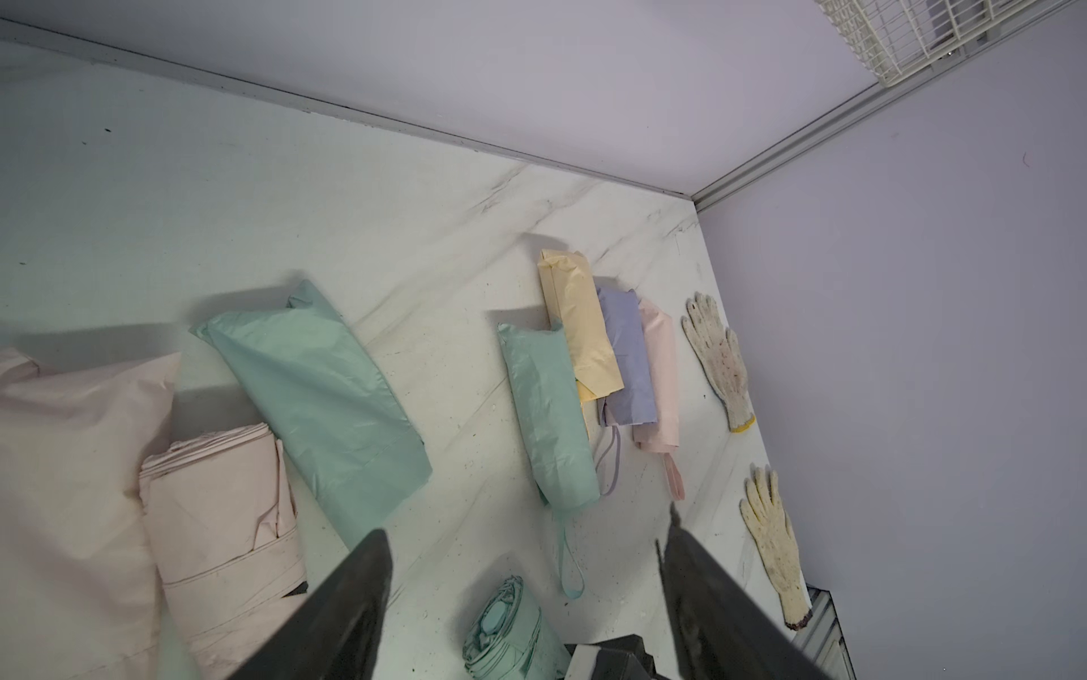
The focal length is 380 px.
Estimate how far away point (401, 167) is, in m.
0.383
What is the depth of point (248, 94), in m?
0.318
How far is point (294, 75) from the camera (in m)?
0.336
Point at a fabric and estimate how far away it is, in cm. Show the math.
Pixel: (311, 378)
Endpoints: (258, 311), (397, 505)
Size in the image = sqrt((397 - 258)**2 + (505 - 311)**2) = 239 px
True size ~ 16.3 cm
Depth = focal length * true size / size in the image = 380 * 16.3 / 239 = 25.9 cm
